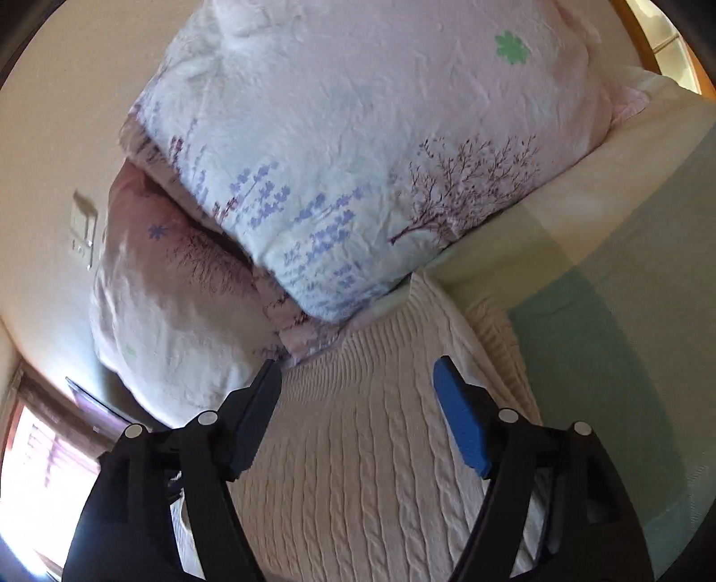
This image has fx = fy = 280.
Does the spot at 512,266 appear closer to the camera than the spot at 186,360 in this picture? Yep.
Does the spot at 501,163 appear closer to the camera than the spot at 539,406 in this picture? Nope.
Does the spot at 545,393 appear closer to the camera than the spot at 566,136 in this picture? Yep.
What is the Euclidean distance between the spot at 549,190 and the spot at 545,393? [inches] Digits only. 6.3
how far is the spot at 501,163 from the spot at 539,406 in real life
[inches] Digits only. 6.8
